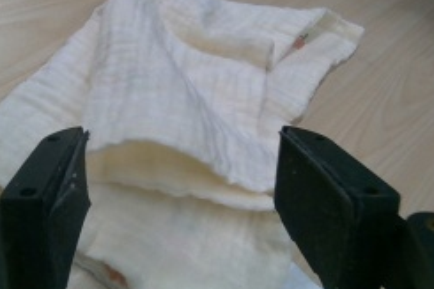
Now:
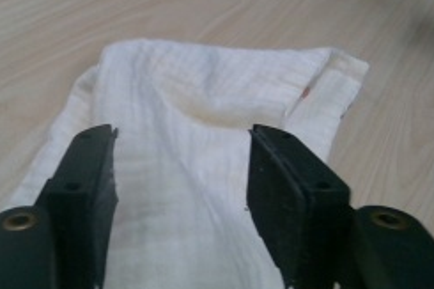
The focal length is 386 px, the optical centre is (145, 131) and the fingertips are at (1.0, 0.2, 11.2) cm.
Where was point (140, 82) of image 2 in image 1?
[145, 3]
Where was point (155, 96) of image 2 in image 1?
[157, 19]
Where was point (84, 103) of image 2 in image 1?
[96, 23]
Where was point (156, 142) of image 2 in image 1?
[154, 49]
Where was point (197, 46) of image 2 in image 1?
out of view
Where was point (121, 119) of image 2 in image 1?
[124, 29]
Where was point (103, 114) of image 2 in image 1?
[113, 28]
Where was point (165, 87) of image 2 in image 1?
[168, 18]
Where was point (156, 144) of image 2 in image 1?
[154, 50]
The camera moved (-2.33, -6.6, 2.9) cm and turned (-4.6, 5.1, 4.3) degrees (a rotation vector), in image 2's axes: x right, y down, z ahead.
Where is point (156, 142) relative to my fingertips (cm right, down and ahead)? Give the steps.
Match in image 1: (154, 49)
Lens distortion: small
Without the rotation = (154, 49) rotated by (4.6, -5.1, -4.3) degrees = (112, 17)
Parallax in y = 17 - 142 = -125 px
Pixels from centre = 17 - 131 = -114 px
Depth = (focal length × move down - pixels from centre × move ahead) / parallax = (386 × (-6.6) - (-114) × 2.9) / (-125) = (-2547.6 - (-330.6)) / (-125) = -2217 / (-125) = 17.7 cm
Right of the camera = (x - centre x) × depth / focal length = (156 - 145) × 17.7 / 386 = 0.5 cm
Down from the camera = (y - centre y) × depth / focal length = (142 - 131) × 17.7 / 386 = 0.5 cm
From the fingertips = (right, down, depth) - fingertips = (0.5, 0.5, 17.7) - (1.0, 0.2, 11.2) = (-0.5, 0.3, 6.5) cm
Between the fingers? no
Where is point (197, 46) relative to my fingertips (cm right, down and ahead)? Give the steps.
Match in image 1: out of view, so can't triangulate
Depth ≈ 23.4 cm
Right of the camera = (x - centre x) × depth / focal length = (197 - 145) × 23.4 / 386 = 3.2 cm
Down from the camera = (y - centre y) × depth / focal length = (46 - 131) × 23.4 / 386 = -5.2 cm
From the fingertips = (right, down, depth) - fingertips = (3.2, -5.2, 23.4) - (1.0, 0.2, 11.2) = (2.2, -5.4, 12.2) cm
Between the fingers? no
